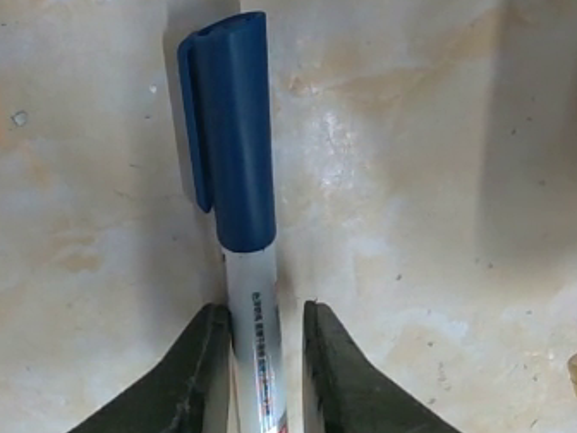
the blue cap located at <224, 52>_width: 1.4 centimeters
physical length of the blue cap located at <224, 52>: 4.1 centimeters
